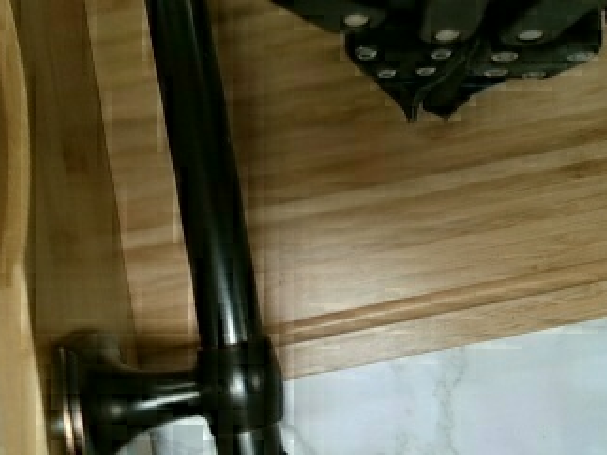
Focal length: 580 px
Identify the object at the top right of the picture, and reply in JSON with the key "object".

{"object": "black robot gripper"}

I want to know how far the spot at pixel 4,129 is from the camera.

182 mm.

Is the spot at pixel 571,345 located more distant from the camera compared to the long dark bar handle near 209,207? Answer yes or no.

Yes.

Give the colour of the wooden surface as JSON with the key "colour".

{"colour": "light brown"}

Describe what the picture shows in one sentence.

A black gripper with metal fasteners is in front of a brown wooden surface, with a long, glossy dark bar on a rounded mount at the left and a pale marbled surface at the bottom right.

